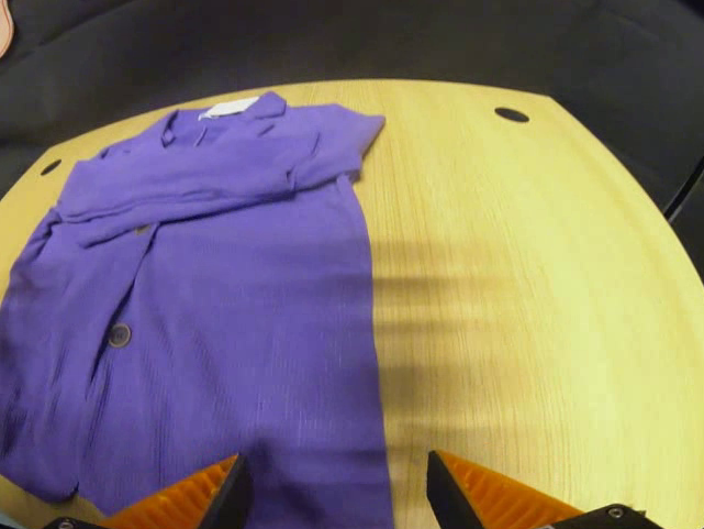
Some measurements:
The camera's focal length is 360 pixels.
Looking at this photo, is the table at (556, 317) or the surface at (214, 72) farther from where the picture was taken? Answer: surface at (214, 72)
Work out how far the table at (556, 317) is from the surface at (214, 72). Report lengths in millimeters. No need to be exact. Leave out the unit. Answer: 649
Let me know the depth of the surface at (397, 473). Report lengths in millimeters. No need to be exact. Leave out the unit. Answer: 168
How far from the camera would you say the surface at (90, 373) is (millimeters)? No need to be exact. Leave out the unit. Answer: 203
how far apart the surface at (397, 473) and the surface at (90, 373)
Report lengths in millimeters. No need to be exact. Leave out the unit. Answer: 236
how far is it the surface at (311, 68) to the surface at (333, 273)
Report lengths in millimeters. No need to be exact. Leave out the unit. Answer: 490
